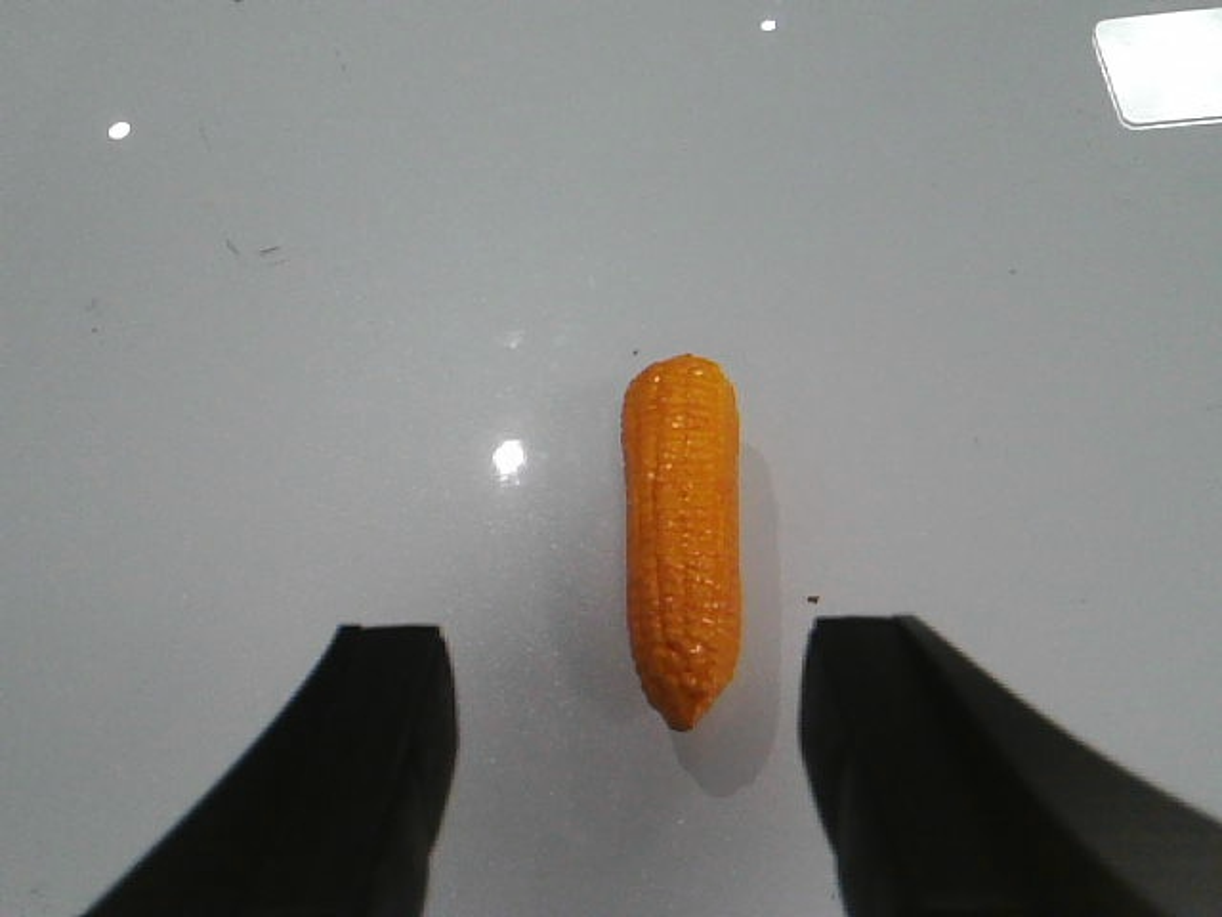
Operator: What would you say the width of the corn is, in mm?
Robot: 38 millimeters
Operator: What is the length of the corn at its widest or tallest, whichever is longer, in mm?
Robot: 134 millimeters
